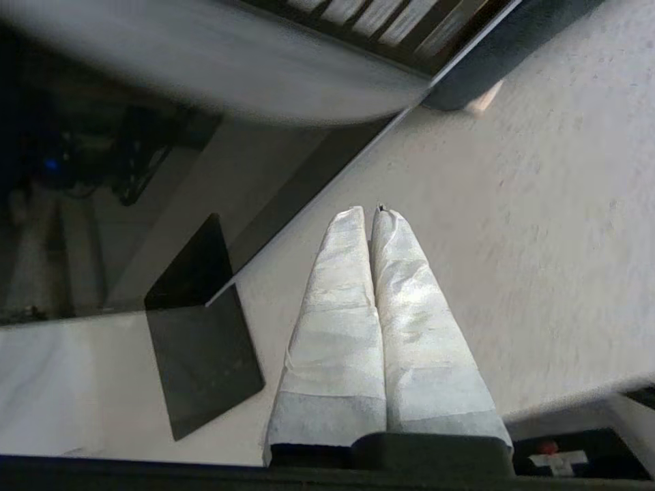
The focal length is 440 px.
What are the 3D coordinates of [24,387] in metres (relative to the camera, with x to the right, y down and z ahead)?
(-0.729, 0.342, 1.038)

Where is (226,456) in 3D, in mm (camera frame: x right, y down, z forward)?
(-127, 265, 547)

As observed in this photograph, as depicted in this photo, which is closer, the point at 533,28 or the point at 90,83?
the point at 90,83

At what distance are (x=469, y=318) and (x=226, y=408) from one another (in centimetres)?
36.7

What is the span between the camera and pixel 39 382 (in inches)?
41.72

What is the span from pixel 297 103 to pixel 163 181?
0.098 meters

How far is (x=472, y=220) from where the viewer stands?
0.294 m

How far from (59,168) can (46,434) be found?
3.439ft

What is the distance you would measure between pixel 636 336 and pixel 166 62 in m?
0.267

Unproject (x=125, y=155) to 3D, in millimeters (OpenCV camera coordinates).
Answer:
(-111, -49, 239)

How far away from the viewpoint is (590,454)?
262mm

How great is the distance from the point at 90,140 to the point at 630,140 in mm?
276

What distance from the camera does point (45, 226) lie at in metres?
0.276

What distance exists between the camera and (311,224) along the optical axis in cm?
41.3

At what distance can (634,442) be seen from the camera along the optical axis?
9.63 inches

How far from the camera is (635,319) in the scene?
228 mm

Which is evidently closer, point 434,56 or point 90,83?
point 90,83

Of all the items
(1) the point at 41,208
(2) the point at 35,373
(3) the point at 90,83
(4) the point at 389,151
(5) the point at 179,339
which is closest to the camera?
(3) the point at 90,83

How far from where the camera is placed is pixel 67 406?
1.053 metres

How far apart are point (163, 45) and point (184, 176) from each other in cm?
10.2

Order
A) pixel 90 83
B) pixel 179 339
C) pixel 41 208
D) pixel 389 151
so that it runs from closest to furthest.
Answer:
pixel 90 83 → pixel 41 208 → pixel 389 151 → pixel 179 339

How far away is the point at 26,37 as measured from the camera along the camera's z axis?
0.171 metres

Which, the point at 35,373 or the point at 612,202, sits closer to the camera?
the point at 612,202
